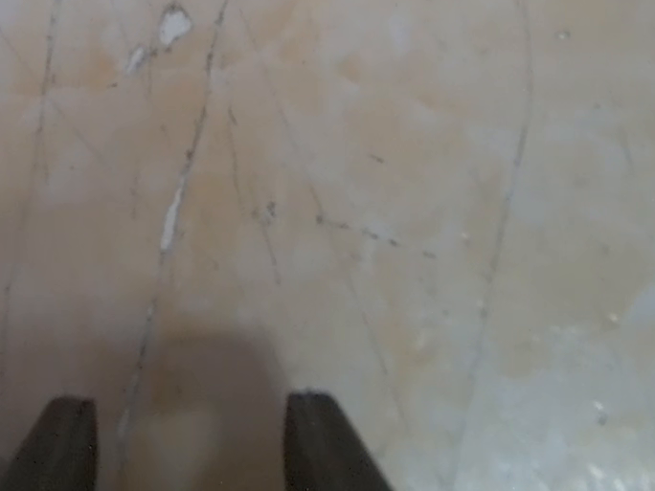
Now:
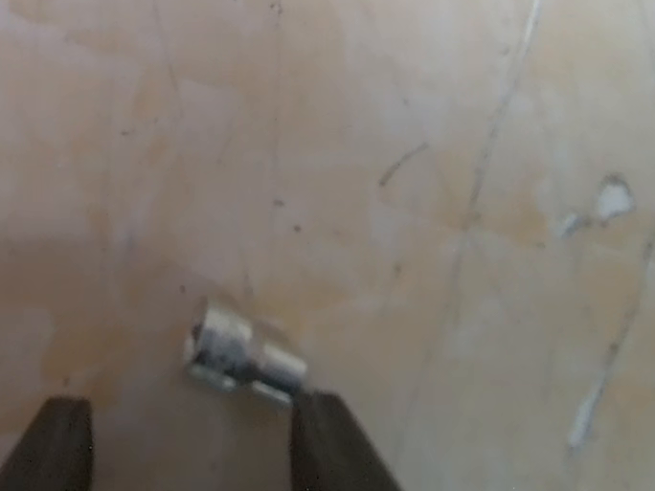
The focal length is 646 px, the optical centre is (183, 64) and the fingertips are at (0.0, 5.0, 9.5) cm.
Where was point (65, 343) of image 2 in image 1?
out of view
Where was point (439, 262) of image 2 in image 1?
[23, 129]
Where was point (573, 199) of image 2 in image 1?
[138, 36]
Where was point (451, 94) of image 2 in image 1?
out of view
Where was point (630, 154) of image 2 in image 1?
out of view
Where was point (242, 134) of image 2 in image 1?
out of view
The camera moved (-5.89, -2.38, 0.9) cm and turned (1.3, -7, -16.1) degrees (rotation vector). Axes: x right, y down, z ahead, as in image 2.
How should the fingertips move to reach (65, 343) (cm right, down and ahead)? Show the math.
Match in image 1: out of view, so can't triangulate
Depth by eye ~ 10.4 cm
Right of the camera ~ -1.9 cm
Down from the camera ~ 4.2 cm
From the fingertips = (right, down, depth) - fingertips = (-1.9, 4.2, 10.4) - (0.0, 5.0, 9.5) = (-1.9, -0.8, 0.9) cm
Would closing now pinch that exact spot? maybe
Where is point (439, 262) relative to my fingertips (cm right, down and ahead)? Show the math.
Match in image 1: (23, 129)
Lens distortion: small
Without the rotation = (23, 129) rotated by (-1.3, 7, 16.1) degrees = (90, 107)
Parallax in x = 90 - 439 = -349 px
Pixels from centre = 90 - 183 = -93 px
Depth = (focal length * move right - pixels from centre * move ahead) / parallax = (646 * (-5.89) - (-93) * 0.9) / (-349) = (-3804.94 - (-83.7)) / (-349) = -3721.24 / (-349) = 10.7 cm
Right of the camera ~ 4.2 cm
Down from the camera ~ 3.1 cm
From the fingertips = (right, down, depth) - fingertips = (4.2, 3.1, 10.7) - (0.0, 5.0, 9.5) = (4.2, -1.9, 1.2) cm
Would closing now pinch that exact spot? no
